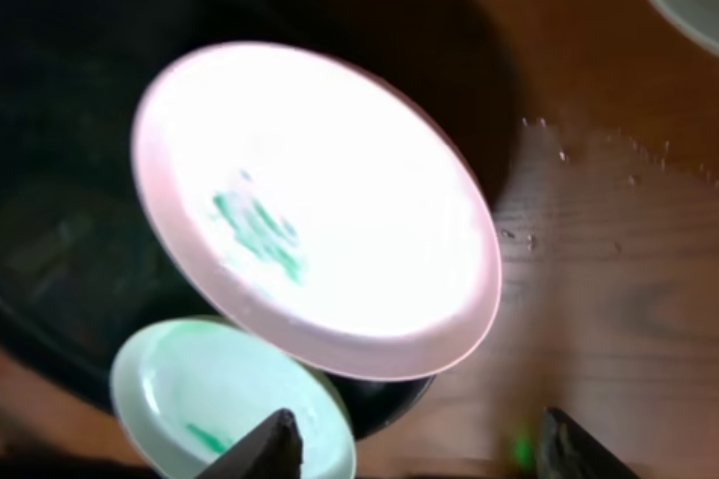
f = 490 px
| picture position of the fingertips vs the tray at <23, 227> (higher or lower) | lower |
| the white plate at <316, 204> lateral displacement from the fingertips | left 5 centimeters |
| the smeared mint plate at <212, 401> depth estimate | 36 centimeters |
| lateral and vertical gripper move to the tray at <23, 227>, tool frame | left 25 centimeters, down 3 centimeters |
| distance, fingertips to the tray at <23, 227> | 33 centimeters |
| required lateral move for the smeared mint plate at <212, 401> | left |
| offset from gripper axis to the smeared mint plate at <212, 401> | left 15 centimeters, down 17 centimeters |
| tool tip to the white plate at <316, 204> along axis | 17 centimeters |
